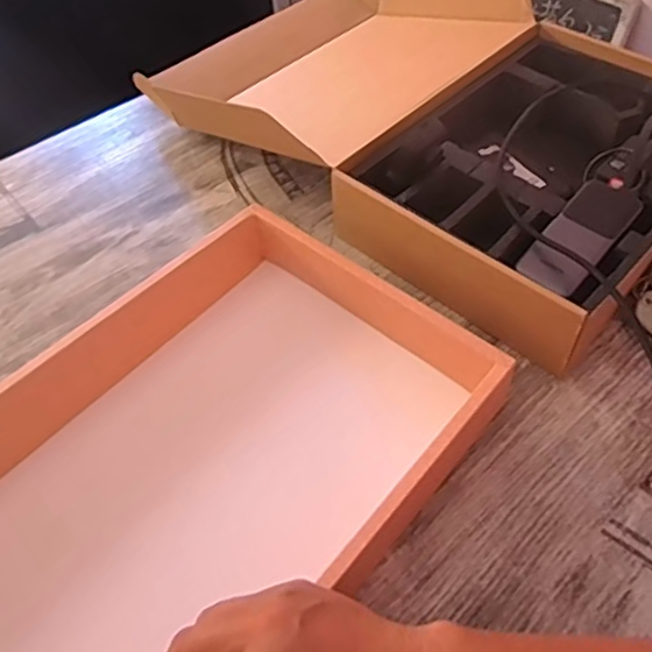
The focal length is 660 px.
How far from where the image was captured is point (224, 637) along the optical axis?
34.4cm

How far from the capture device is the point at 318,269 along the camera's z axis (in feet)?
1.889

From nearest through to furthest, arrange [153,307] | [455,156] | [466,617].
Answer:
[466,617]
[153,307]
[455,156]

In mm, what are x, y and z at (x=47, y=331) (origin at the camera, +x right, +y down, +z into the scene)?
(-253, 3, 607)

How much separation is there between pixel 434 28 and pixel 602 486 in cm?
59.8

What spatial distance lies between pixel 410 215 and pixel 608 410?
22.3 cm

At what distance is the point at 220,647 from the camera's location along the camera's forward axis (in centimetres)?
34.1

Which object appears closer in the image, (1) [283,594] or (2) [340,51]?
(1) [283,594]

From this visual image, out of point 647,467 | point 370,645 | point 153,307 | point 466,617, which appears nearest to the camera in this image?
point 370,645

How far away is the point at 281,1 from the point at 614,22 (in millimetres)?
683

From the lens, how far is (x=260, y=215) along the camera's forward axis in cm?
59.4

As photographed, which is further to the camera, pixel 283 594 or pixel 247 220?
pixel 247 220

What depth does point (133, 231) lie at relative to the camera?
678mm

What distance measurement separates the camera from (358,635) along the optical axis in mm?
345

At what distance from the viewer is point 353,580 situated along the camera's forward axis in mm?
458

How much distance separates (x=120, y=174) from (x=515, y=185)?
433mm

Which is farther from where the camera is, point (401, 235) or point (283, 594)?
point (401, 235)

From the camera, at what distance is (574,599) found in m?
0.447

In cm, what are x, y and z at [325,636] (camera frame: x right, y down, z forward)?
(0.0, 15.1, 34.0)

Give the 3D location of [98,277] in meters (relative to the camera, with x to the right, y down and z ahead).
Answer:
(-0.219, -0.048, 0.638)

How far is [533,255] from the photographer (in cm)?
54.9

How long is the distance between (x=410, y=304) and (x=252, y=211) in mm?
178

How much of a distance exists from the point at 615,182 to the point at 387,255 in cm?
23.0
